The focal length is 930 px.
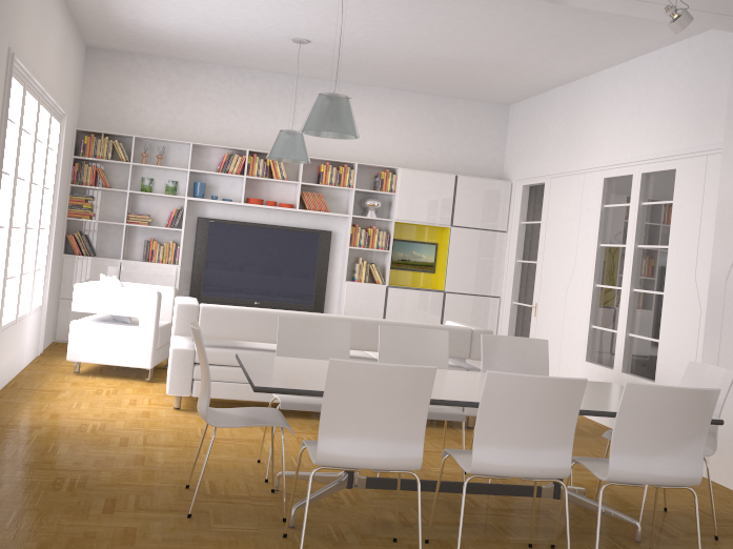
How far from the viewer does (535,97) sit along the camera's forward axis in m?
11.3

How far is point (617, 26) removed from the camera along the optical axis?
7836 mm

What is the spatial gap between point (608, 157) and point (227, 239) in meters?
4.64

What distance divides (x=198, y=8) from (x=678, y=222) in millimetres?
4741

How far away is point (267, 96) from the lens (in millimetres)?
11514

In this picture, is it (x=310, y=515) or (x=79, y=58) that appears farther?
(x=79, y=58)

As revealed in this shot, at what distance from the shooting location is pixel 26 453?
5.52 m

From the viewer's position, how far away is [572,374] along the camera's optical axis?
9615 mm

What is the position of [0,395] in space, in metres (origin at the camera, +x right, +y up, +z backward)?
(-2.83, -0.94, -7.20)

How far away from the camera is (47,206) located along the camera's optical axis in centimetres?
939

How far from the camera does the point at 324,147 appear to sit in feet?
38.3

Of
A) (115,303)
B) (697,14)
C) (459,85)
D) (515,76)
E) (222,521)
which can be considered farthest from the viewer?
(459,85)

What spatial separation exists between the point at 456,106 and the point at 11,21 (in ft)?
22.3

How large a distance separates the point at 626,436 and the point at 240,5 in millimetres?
5667

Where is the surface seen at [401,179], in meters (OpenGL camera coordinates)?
(0.43, 1.18, -11.51)

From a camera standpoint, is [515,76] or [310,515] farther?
[515,76]

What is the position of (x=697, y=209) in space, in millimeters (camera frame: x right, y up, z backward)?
(2695, 528, -7605)

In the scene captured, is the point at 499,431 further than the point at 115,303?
No

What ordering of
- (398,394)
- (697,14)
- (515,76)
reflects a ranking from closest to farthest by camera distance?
1. (398,394)
2. (697,14)
3. (515,76)

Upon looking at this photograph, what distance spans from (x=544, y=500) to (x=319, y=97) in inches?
131

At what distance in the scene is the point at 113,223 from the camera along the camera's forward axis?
10.8 meters

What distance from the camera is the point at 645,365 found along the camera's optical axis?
327 inches

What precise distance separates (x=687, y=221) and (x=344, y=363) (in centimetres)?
476
